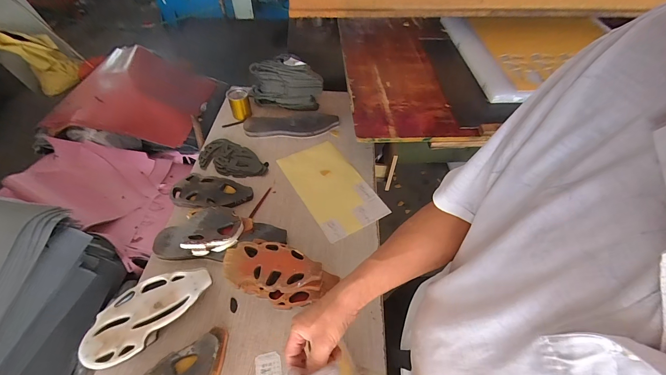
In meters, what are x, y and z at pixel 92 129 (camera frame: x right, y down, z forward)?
(-1.323, -0.317, 1.637)

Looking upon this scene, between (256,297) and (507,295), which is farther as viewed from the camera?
(256,297)

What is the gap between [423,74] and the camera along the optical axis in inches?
43.43

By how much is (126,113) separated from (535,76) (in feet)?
6.281

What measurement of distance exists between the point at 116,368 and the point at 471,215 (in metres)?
0.714

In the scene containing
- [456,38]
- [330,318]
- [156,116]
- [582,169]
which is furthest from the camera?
[156,116]

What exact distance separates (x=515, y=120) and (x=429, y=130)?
0.591m

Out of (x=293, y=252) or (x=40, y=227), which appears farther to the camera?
(x=40, y=227)

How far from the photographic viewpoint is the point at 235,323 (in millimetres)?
659

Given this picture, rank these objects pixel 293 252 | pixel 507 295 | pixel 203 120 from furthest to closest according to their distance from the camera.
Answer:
1. pixel 203 120
2. pixel 293 252
3. pixel 507 295

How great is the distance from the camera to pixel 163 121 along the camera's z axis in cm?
163.0

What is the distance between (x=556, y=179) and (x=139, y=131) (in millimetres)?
1912

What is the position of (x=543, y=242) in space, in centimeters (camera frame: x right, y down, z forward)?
(17.1, 4.5, 24.3)

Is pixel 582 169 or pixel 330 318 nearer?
pixel 582 169

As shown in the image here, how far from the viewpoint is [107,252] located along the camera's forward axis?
126.1 centimetres

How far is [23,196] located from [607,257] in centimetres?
222.0

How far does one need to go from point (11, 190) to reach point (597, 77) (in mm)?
2267

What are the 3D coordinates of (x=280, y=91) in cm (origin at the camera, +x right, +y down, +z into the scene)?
(-20.1, -36.3, 112.7)

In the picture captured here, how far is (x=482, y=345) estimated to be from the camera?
296mm

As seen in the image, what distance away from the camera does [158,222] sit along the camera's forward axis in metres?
1.520

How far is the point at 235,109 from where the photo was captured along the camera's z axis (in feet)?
3.633

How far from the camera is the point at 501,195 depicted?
12.47 inches

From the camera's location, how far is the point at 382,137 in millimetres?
867
